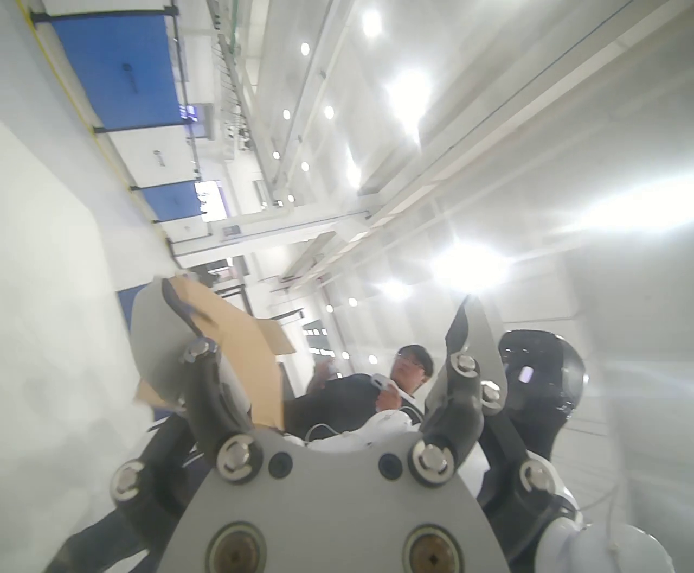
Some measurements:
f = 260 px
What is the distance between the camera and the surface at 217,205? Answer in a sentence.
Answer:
The surface at 217,205 appears at a camera distance of 6.46 m.
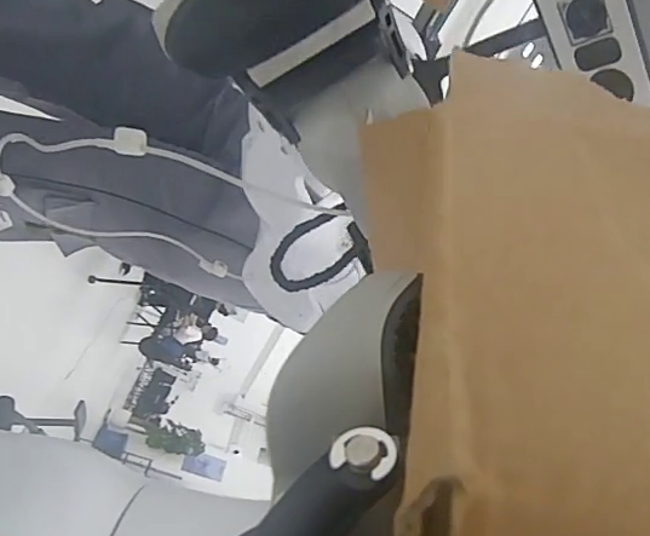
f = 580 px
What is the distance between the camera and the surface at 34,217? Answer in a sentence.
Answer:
The surface at 34,217 appears at a camera distance of 0.97 m.
